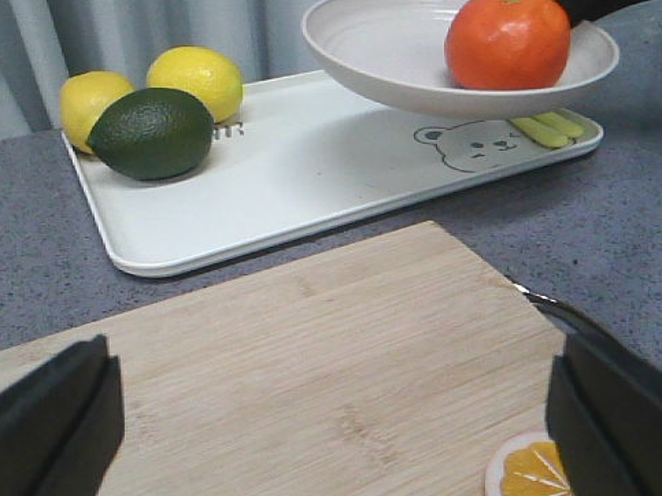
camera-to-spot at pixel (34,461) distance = 3 inches
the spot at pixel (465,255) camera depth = 15 inches
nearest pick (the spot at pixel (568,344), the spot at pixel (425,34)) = the spot at pixel (568,344)
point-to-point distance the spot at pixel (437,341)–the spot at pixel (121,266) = 7 inches
